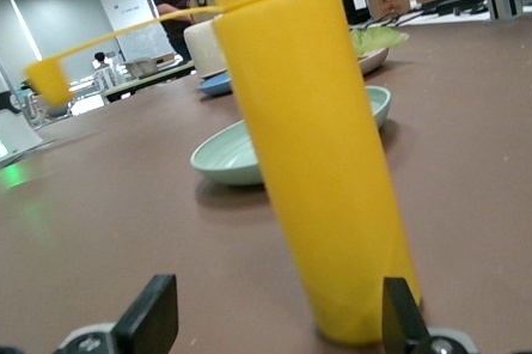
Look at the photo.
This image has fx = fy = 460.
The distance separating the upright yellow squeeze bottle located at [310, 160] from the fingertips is 4.9 centimeters.
